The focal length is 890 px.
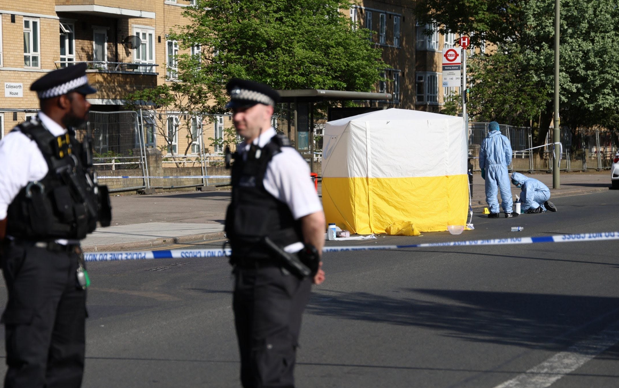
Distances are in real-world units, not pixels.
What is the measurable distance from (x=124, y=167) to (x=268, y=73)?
832cm

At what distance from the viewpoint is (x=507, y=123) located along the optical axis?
45823mm

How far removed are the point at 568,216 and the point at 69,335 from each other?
1565cm

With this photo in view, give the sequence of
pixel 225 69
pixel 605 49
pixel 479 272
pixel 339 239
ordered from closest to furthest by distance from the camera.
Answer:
pixel 479 272 → pixel 339 239 → pixel 225 69 → pixel 605 49

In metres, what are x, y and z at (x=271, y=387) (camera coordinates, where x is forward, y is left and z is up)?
(3.92, 0.17, -0.85)

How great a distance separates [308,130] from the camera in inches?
775

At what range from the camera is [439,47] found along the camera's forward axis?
2324 inches

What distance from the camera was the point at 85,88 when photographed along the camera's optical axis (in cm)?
430

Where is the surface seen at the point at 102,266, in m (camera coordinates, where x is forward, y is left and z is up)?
(11.32, 2.65, -0.93)

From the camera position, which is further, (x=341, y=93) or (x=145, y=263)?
(x=341, y=93)

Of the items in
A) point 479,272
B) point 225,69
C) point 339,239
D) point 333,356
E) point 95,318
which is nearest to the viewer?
point 333,356

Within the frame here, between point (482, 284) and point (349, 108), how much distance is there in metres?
10.9

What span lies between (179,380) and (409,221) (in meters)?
9.64

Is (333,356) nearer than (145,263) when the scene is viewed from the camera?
Yes

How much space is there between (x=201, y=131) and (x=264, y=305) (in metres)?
26.0

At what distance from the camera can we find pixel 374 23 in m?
53.0

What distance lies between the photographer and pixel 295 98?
62.0ft

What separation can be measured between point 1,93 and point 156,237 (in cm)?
2048

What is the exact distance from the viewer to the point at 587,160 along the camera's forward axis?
52724 mm

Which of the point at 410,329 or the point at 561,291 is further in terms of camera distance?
the point at 561,291

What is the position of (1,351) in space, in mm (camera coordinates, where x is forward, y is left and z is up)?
(6564, 2286, -1172)

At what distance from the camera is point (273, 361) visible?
12.9ft

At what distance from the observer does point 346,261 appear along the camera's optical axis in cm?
1147
